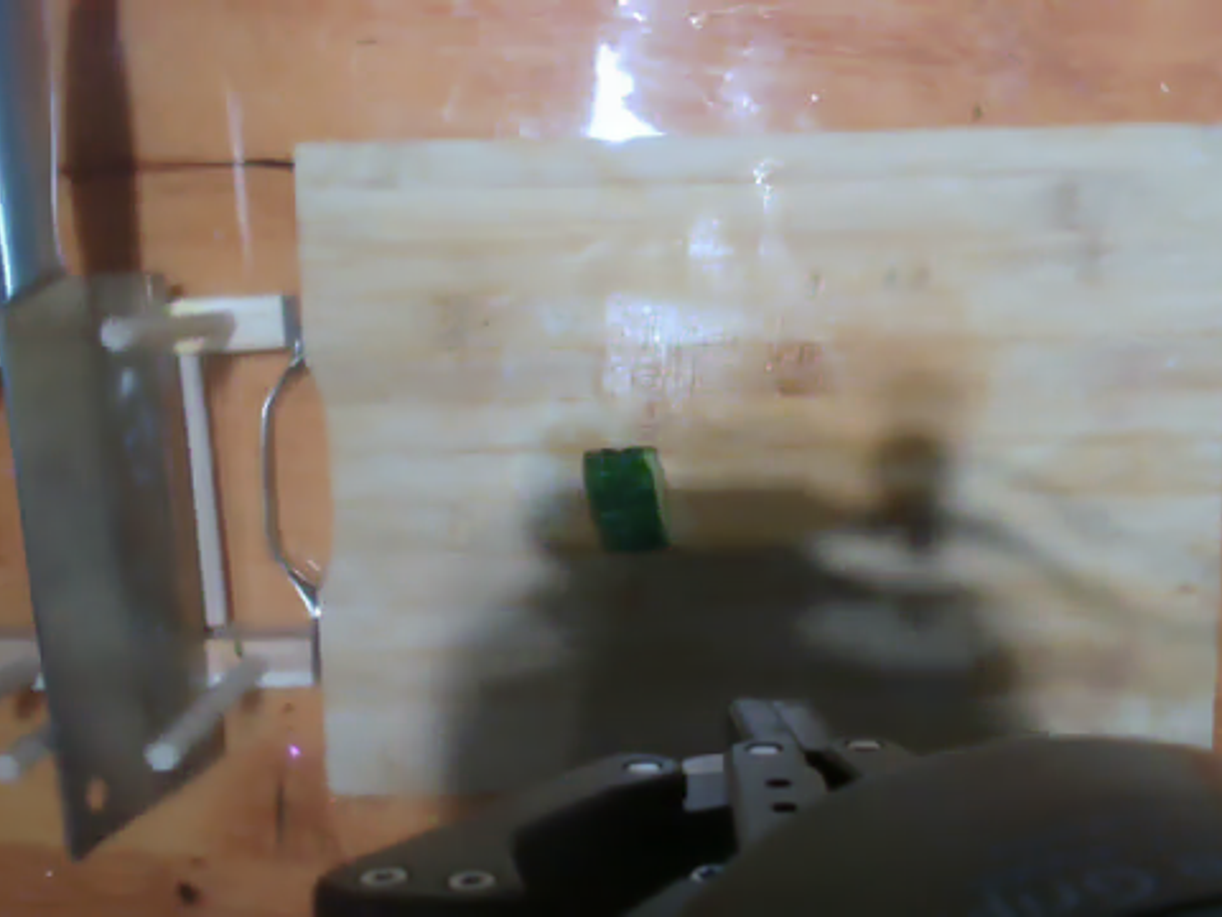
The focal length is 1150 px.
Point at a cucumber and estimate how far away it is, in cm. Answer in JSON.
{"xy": [619, 469], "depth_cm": 39.4}
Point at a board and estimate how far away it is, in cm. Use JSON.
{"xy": [897, 322], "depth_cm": 40.8}
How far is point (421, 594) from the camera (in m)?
0.43
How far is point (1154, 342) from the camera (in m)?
0.41
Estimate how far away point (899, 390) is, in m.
0.41
